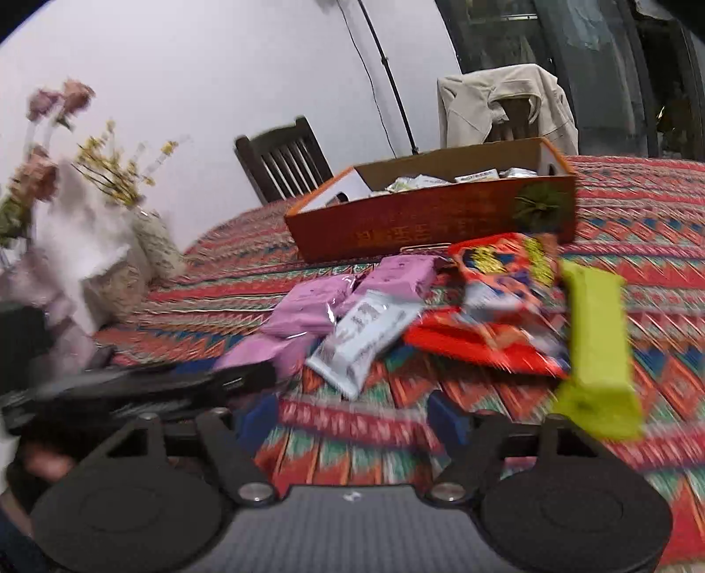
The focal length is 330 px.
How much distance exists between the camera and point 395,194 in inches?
11.85

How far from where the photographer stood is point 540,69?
76.1 cm

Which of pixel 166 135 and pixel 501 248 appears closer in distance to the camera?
pixel 501 248

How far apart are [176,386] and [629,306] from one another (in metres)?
0.297

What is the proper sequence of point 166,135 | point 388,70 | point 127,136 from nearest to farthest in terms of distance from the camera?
point 127,136 → point 166,135 → point 388,70

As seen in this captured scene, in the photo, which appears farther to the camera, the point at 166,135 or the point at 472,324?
the point at 166,135

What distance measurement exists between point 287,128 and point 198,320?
948mm

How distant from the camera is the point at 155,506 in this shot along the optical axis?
0.148ft

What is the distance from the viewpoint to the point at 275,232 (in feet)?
1.942

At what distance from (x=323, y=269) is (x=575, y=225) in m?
0.278

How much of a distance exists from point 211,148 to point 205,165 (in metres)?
0.062

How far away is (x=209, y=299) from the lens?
433 millimetres

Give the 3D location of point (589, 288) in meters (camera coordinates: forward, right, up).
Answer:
(0.176, 0.156, 0.020)

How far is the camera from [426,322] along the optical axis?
0.196 meters

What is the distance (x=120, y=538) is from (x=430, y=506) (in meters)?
0.056

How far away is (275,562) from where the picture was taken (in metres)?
0.039

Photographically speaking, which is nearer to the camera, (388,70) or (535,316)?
(535,316)

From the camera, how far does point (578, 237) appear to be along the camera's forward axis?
0.860 feet

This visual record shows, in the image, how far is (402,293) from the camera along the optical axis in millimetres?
253

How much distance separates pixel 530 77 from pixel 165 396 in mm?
1319

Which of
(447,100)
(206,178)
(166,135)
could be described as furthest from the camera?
(447,100)

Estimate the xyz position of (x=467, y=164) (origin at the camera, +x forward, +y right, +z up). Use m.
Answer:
(0.441, 0.173, 0.236)

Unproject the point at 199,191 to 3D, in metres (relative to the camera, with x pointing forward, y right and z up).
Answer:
(0.787, -0.428, 0.353)
